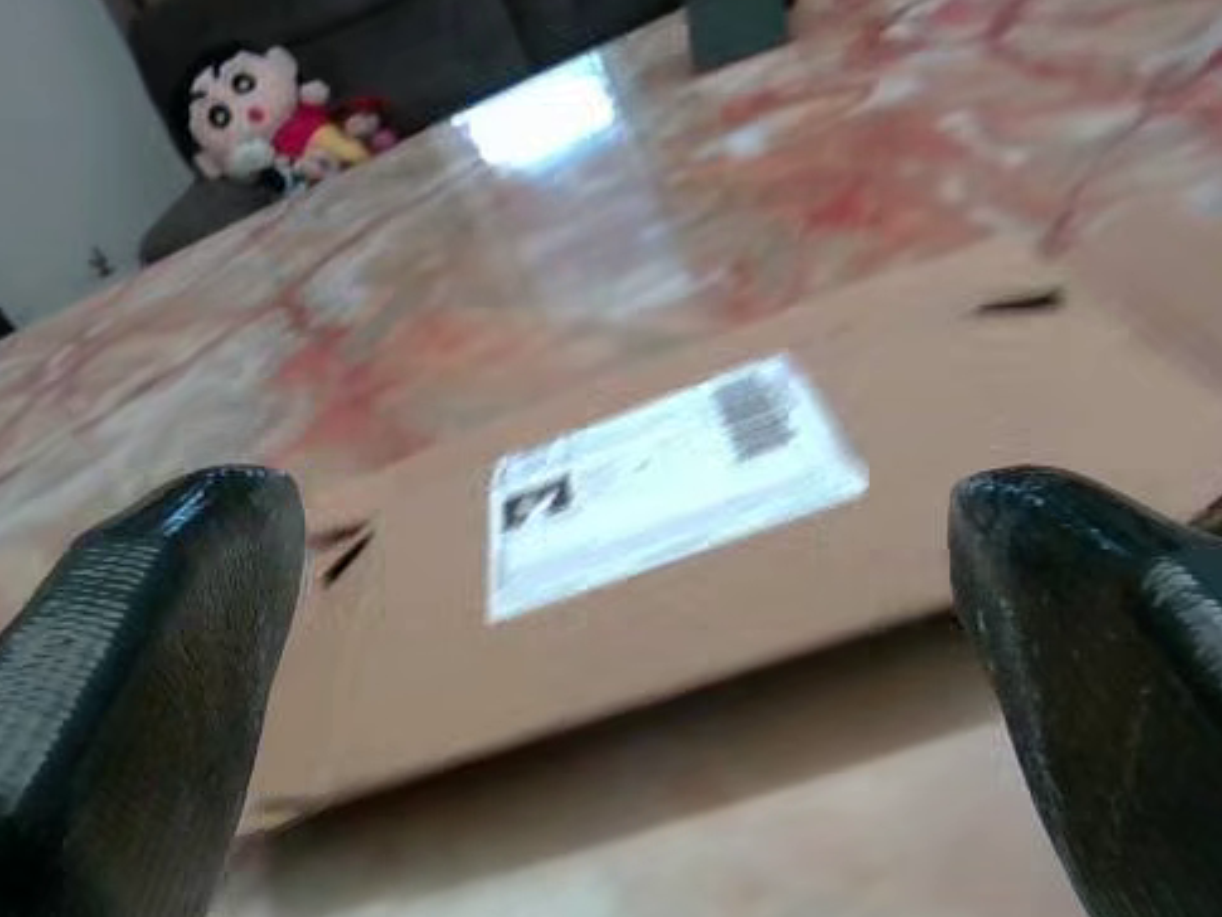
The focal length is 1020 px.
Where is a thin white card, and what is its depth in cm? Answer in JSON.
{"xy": [739, 454], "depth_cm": 29.0}
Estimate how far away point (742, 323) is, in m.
0.381
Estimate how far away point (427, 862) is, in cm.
23.2
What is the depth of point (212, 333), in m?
0.662
